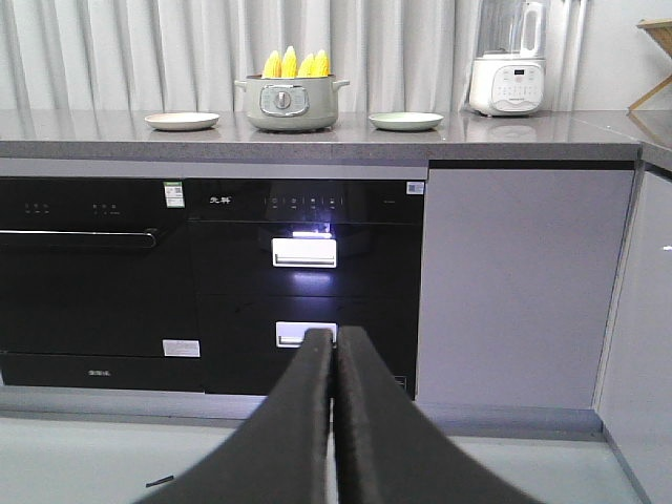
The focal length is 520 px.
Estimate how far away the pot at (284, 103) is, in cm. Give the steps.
Actual size ≈ 23.4 cm
Edge pixels: (246, 103), (337, 103)
Size in pixels = 337 - 246 = 91 px
Distance = focal length * actual size / size in pixels = 520 * 23.4 / 91 = 133.7 cm
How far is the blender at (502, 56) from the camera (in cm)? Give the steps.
Actual size ≈ 19.5 cm
Edge pixels: (476, 56), (544, 58)
Size in pixels = sqrt((544 - 476)^2 + (58 - 56)^2) = 68 px
Distance = focal length * actual size / size in pixels = 520 * 19.5 / 68 = 149.1 cm
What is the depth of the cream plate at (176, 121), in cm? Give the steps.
Actual size ≈ 17.3 cm
Edge pixels: (147, 121), (215, 121)
Size in pixels = 215 - 147 = 68 px
Distance = focal length * actual size / size in pixels = 520 * 17.3 / 68 = 132.3 cm
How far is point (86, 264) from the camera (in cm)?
136.5
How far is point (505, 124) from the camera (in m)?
1.451
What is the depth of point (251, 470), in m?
0.065
